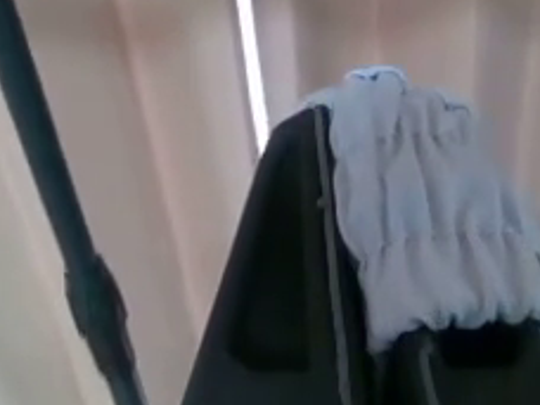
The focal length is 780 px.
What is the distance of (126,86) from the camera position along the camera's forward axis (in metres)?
0.755

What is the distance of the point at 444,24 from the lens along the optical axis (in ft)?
2.137

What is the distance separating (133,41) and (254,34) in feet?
0.428

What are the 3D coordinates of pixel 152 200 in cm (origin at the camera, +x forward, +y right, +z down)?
(87.7, -13.2, -0.4)

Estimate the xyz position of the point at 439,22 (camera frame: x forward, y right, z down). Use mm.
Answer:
(649, 145, -155)

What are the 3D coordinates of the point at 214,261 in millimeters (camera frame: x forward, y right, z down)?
(934, -66, 70)

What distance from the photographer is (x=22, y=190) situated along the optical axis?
86.3 centimetres

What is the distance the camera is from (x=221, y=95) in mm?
740

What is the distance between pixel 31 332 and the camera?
1.025 m

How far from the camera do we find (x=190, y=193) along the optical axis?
86.6 cm

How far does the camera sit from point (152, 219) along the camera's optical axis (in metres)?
0.895

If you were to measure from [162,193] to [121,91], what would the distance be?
0.525 feet

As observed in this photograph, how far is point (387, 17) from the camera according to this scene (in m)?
0.648

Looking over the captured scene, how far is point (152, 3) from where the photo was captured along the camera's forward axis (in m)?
0.679

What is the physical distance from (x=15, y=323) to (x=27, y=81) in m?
0.688
